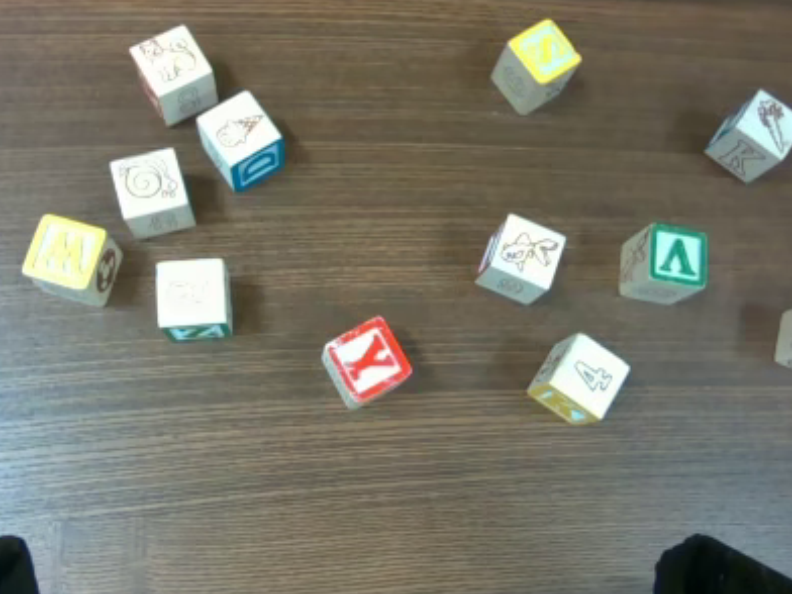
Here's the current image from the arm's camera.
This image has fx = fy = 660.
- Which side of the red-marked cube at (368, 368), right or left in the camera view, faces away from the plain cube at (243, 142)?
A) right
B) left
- A) right
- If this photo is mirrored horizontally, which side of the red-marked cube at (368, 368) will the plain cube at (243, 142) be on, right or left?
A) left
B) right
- B) right
